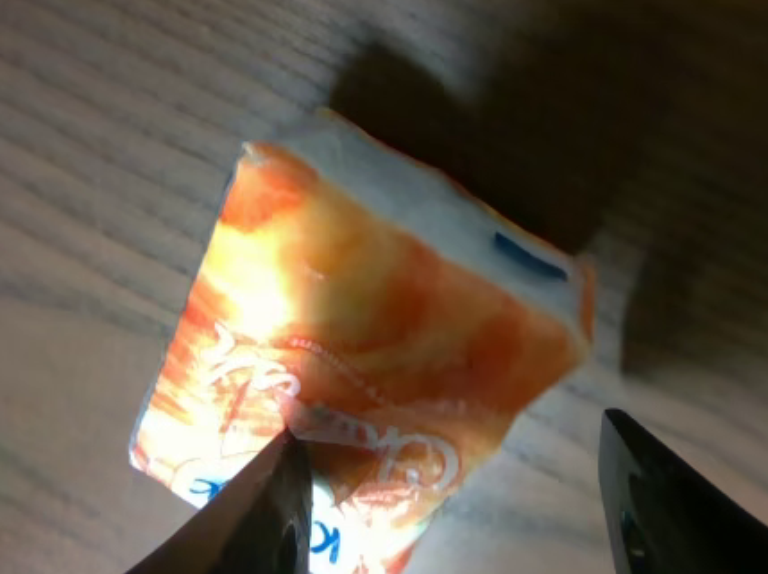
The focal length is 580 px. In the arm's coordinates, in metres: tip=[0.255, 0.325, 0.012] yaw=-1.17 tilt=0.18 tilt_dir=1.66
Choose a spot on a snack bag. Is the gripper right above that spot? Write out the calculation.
Snack bag: pixel (385, 317)
Going straight down, the gripper lands at: (437, 471)
Error right in the image ≈ -0.005 m
Error up in the image ≈ 0.031 m
Image right, in the arm's axes = (cos(yaw), sin(yaw)) = (cos(-1.17), sin(-1.17)) = (0.390, -0.921)
Image up, in the arm's axes = (-sin(yaw), cos(yaw)) = (0.921, 0.390)
Move = error right * image right + error up * image up = -0.005 * (0.390, -0.921) + 0.031 * (0.921, 0.390) = (0.027, 0.017) m
Target = tip + move = (0.255, 0.325) + (0.027, 0.017) = (0.282, 0.342) m
Distance to move = sqrt(0.027^2 + 0.017^2) = 0.032 m
Lined up (within 0.02 m)? 0.032 >= 0.02, so no
